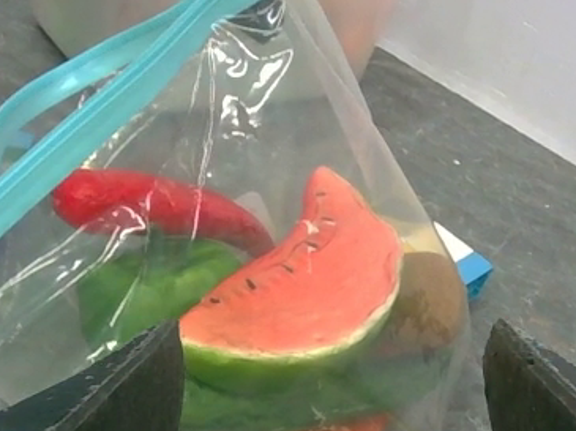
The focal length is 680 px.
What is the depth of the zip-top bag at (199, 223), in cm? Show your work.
True size ≈ 23.6 cm
Edge pixels: (30, 83), (440, 424)
Size in pixels = √((440 − 30)² + (424 − 83)²) = 533 px
Depth = focal length × true size ÷ size in pixels = 680 × 23.6 ÷ 533 = 30.1 cm
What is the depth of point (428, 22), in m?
0.844
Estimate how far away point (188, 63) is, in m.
0.241
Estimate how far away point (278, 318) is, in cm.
26.1
